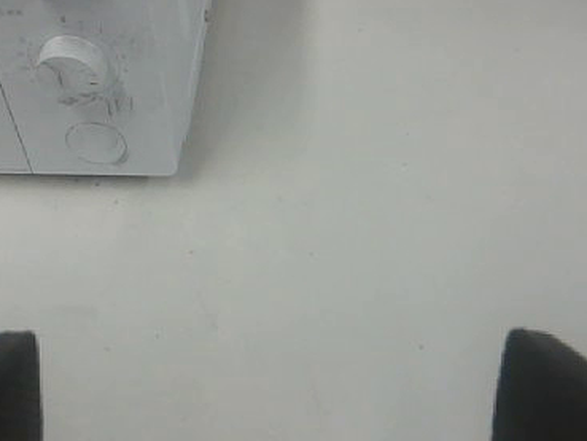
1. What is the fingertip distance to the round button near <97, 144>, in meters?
Around 0.377 meters, I'd say.
